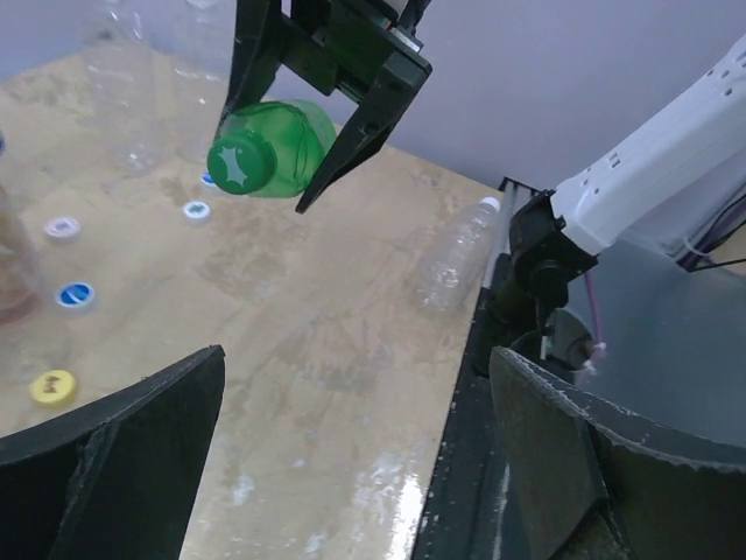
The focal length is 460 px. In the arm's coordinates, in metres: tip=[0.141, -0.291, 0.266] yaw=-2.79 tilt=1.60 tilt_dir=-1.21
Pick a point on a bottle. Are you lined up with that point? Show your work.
Bottle: pixel (268, 152)
Going straight down, the gripper lands at: (286, 553)
Gap right in the image ≈ -0.048 m
Gap up in the image ≈ 0.125 m
Image right, in the arm's axes = (cos(yaw), sin(yaw)) = (cos(-2.79), sin(-2.79)) = (-0.939, -0.344)
Image up, in the arm's axes = (-sin(yaw), cos(yaw)) = (0.344, -0.939)
Move = gap right × image right + gap up × image up = -0.048 × (-0.939, -0.344) + 0.125 × (0.344, -0.939) = (0.088, -0.101) m
New position = tip + move = (0.141, -0.291) + (0.088, -0.101) = (0.229, -0.392) m
Length of the move = √(0.088² + (-0.101)²) = 0.134 m
Lined up (within 0.02 m)? 0.134 ≥ 0.02, so no
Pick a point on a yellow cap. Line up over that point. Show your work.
Yellow cap: pixel (55, 387)
Going straight down, the gripper lands at: (286, 553)
Gap right in the image ≈ -0.197 m
Gap up in the image ≈ 0.102 m
Image right, in the arm's axes = (cos(yaw), sin(yaw)) = (cos(-2.79), sin(-2.79)) = (-0.939, -0.344)
Image up, in the arm's axes = (-sin(yaw), cos(yaw)) = (0.344, -0.939)
Move = gap right × image right + gap up × image up = -0.197 × (-0.939, -0.344) + 0.102 × (0.344, -0.939) = (0.220, -0.028) m
New position = tip + move = (0.141, -0.291) + (0.220, -0.028) = (0.361, -0.319) m
Length of the move = √(0.220² + (-0.028)²) = 0.222 m
Lined up already (within 0.02 m)? 0.222 ≥ 0.02, so no
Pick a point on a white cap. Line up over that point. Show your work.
White cap: pixel (61, 230)
Going straight down, the gripper lands at: (286, 553)
Gap right in the image ≈ -0.267 m
Gap up in the image ≈ 0.271 m
Image right, in the arm's axes = (cos(yaw), sin(yaw)) = (cos(-2.79), sin(-2.79)) = (-0.939, -0.344)
Image up, in the arm's axes = (-sin(yaw), cos(yaw)) = (0.344, -0.939)
Move = gap right × image right + gap up × image up = -0.267 × (-0.939, -0.344) + 0.271 × (0.344, -0.939) = (0.344, -0.163) m
New position = tip + move = (0.141, -0.291) + (0.344, -0.163) = (0.485, -0.454) m
Length of the move = √(0.344² + (-0.163)²) = 0.381 m
Lined up already (within 0.02 m)? 0.381 ≥ 0.02, so no
